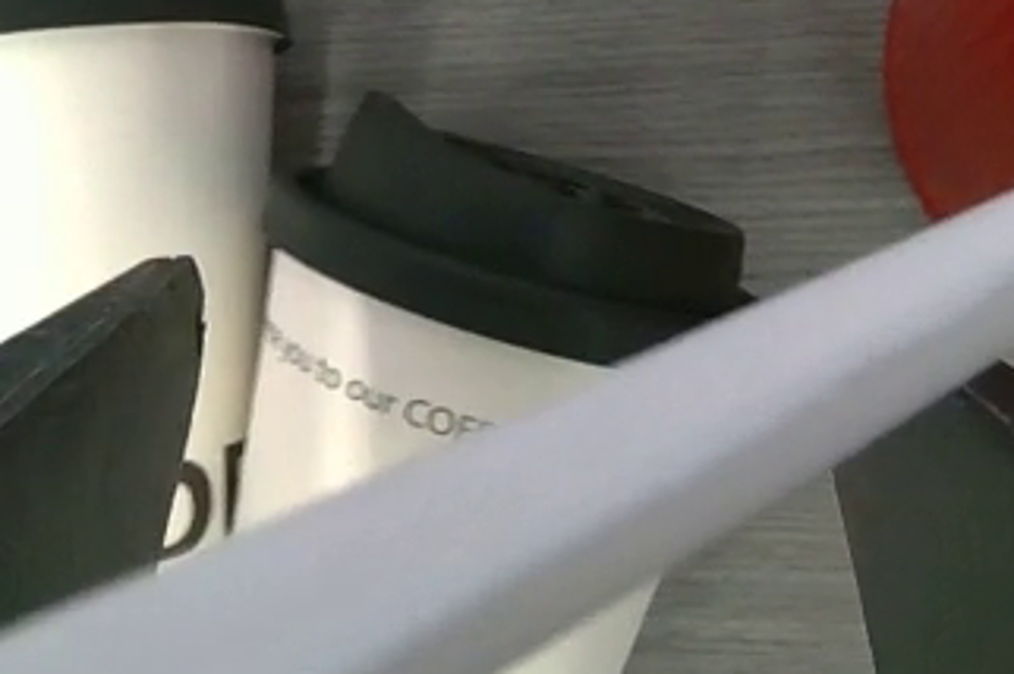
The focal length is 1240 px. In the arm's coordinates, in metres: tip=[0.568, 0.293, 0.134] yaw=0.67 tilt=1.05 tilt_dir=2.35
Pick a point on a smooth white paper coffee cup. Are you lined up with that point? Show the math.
Smooth white paper coffee cup: pixel (461, 278)
Going straight down, the gripper lands at: (527, 320)
Error right in the picture ≈ -0.009 m
Error up in the picture ≈ 0.006 m
Picture right, in the arm's axes = (cos(yaw), sin(yaw)) = (cos(0.67), sin(0.67)) = (0.784, 0.621)
Picture up, in the arm's axes = (-sin(yaw), cos(yaw)) = (-0.621, 0.784)
Move = error right × picture right + error up × picture up = -0.009 × (0.784, 0.621) + 0.006 × (-0.621, 0.784) = (-0.011, -0.001) m
Target = tip + move = (0.568, 0.293) + (-0.011, -0.001) = (0.557, 0.292) m
Distance to move = √((-0.011)² + (-0.001)²) = 0.011 m
Lined up (within 0.02 m)? 0.011 < 0.02, so yes
